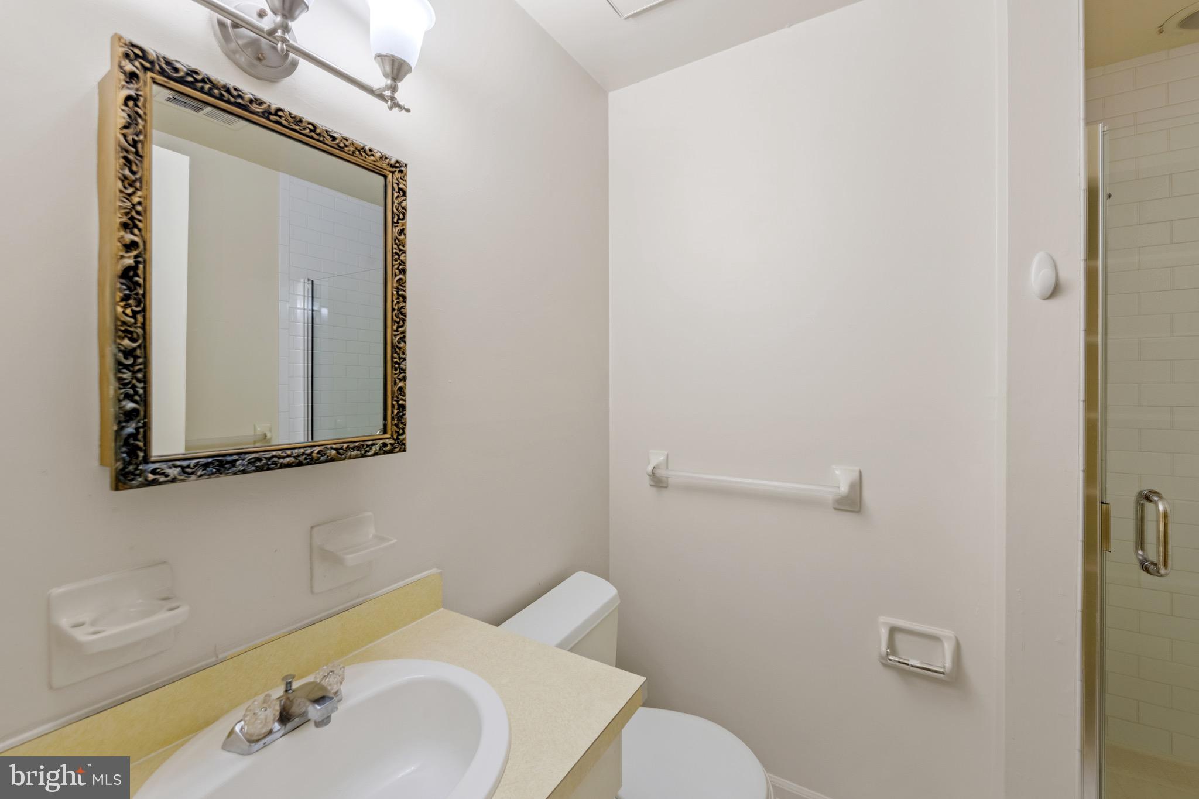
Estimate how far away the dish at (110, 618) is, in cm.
62.2
